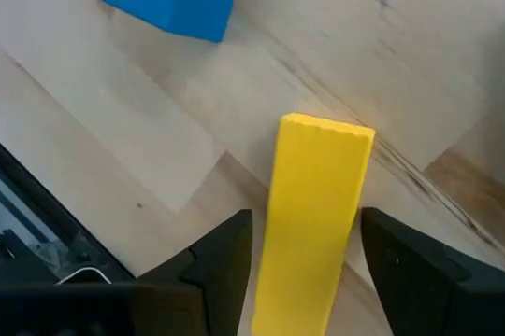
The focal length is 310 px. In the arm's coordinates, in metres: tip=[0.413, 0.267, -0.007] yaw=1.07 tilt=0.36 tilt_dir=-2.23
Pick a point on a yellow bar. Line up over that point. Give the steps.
Yellow bar: pixel (317, 215)
Going straight down, the gripper lands at: (312, 220)
Error right in the image ~ 0.004 m
Error up in the image ~ 0.007 m
Image right, in the arm's axes = (cos(yaw), sin(yaw)) = (cos(1.07), sin(1.07)) = (0.480, 0.877)
Image up, in the arm's axes = (-sin(yaw), cos(yaw)) = (-0.877, 0.480)
Move = error right * image right + error up * image up = 0.004 * (0.480, 0.877) + 0.007 * (-0.877, 0.480) = (-0.004, 0.007) m
Goal = tip + move = (0.413, 0.267) + (-0.004, 0.007) = (0.409, 0.274) m
Distance to move = sqrt((-0.004)**2 + 0.007**2) = 0.008 m
Lined up to begin with (within 0.02 m)? 0.008 < 0.02, so yes
